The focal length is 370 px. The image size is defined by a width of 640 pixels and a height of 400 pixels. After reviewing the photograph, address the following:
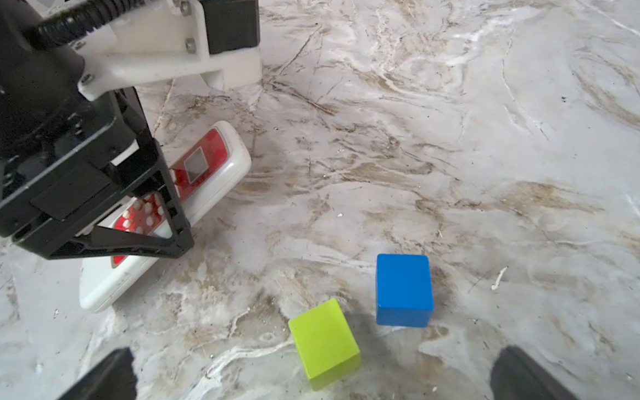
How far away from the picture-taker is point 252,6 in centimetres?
17.9

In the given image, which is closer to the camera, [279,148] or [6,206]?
[6,206]

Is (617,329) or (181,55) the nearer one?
(181,55)

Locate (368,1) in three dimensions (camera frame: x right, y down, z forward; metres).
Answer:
(0.060, -0.229, 0.432)

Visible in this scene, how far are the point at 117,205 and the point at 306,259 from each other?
5.07 inches

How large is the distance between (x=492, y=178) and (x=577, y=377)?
12.7 centimetres

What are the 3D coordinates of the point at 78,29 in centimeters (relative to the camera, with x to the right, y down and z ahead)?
(-9.9, -6.6, 14.4)

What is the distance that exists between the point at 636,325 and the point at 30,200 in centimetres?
31.4

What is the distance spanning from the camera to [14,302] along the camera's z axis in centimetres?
26.2

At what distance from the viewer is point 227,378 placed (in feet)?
0.743

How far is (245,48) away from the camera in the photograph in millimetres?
189

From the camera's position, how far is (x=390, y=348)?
9.00 inches

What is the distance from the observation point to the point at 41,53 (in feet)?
0.471

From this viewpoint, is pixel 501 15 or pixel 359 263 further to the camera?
pixel 501 15

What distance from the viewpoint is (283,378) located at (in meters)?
0.224

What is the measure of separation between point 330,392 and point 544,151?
0.232 metres

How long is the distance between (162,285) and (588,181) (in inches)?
12.34

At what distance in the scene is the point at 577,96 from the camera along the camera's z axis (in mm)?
323

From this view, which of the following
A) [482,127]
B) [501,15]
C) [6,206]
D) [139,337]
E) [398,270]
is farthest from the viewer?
[501,15]

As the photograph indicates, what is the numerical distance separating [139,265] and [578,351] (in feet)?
0.853

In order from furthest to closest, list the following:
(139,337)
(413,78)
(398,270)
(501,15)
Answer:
(501,15)
(413,78)
(139,337)
(398,270)

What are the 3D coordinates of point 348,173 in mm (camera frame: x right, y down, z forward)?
(23, -21, 297)

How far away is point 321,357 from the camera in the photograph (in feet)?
0.657
